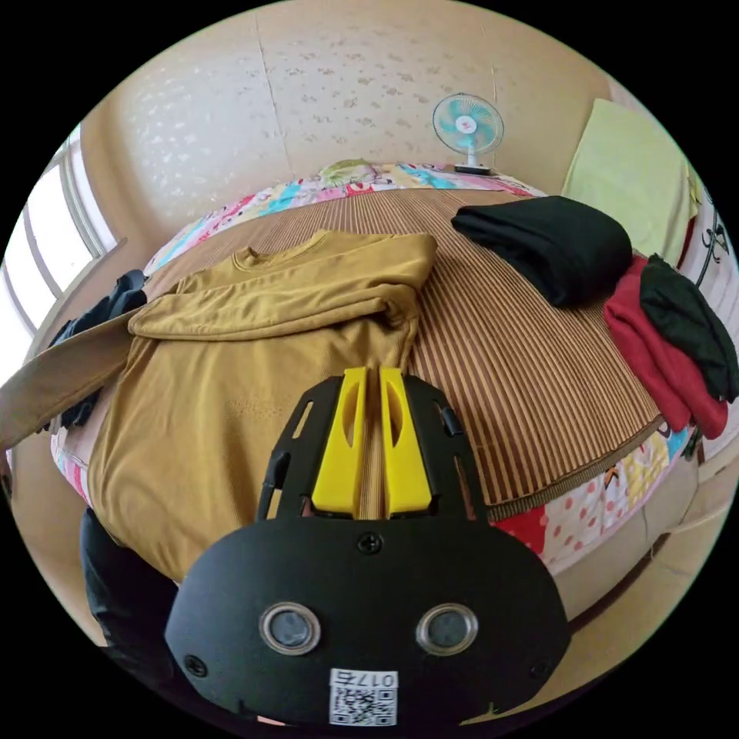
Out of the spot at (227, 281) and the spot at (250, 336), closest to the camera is the spot at (250, 336).
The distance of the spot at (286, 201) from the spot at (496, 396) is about 1.025 meters.
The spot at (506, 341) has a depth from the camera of 0.190 meters.
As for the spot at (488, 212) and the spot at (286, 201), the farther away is the spot at (286, 201).
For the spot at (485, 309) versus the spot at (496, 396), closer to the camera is the spot at (496, 396).
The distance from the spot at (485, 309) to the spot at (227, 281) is 0.423 meters.
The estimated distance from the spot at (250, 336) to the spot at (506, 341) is 0.276 meters.
